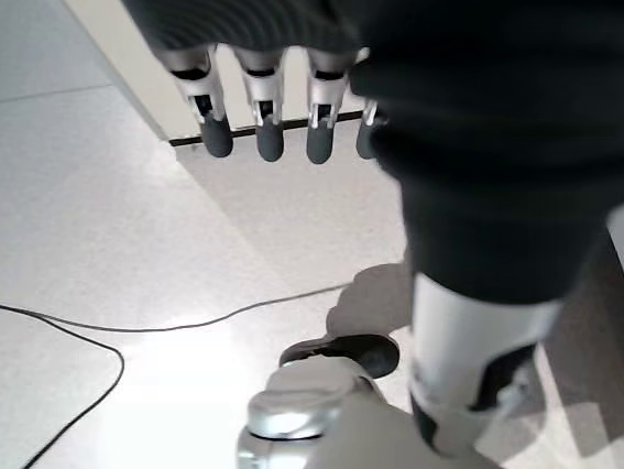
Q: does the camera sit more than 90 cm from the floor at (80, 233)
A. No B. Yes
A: A
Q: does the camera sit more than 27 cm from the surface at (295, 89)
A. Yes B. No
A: A
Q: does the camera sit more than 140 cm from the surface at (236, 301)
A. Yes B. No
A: B
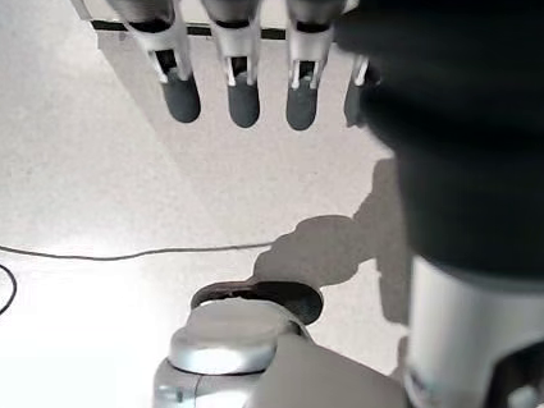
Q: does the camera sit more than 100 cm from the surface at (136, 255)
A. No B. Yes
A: A
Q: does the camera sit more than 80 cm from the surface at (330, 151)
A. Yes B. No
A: B
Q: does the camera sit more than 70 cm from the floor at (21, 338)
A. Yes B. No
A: B
